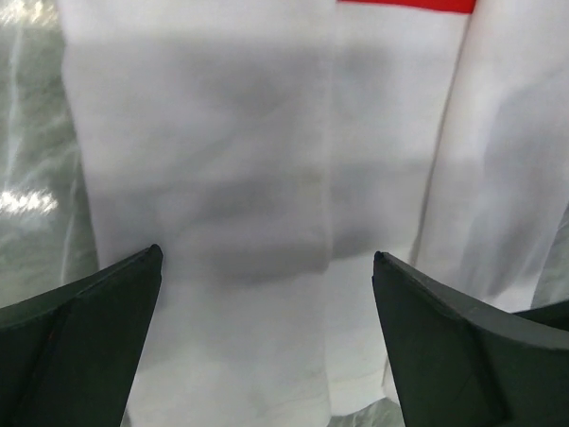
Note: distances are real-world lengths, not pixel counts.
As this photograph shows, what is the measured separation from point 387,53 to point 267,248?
10.0 centimetres

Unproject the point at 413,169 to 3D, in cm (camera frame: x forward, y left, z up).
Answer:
(18.3, -6.4, 2.2)

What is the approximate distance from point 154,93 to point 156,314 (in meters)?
0.09

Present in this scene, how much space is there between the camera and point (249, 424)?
19.7 cm

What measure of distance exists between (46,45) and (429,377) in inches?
5.88

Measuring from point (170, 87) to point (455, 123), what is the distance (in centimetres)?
13.4

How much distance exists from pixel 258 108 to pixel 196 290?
0.08 metres

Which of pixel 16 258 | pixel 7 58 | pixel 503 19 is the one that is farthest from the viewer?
pixel 503 19

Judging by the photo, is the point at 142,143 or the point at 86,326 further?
the point at 142,143

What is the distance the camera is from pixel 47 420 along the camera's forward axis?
0.259 ft

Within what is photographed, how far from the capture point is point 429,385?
0.09 m

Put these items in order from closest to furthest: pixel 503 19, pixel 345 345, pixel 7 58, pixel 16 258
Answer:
1. pixel 7 58
2. pixel 16 258
3. pixel 503 19
4. pixel 345 345

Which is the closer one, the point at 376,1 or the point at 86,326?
the point at 86,326

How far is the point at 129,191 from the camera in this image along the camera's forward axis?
0.14 metres

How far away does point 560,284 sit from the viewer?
0.864 ft

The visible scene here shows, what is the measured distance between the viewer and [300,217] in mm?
171

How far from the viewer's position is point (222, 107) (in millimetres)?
142

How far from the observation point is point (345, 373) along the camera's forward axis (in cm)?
21.6

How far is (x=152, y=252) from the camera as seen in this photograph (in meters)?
0.14

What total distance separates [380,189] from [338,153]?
0.101 ft

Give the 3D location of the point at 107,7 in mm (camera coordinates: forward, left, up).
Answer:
(118, 57, 67)

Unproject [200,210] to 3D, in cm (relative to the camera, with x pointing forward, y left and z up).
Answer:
(15.3, 3.5, 0.1)
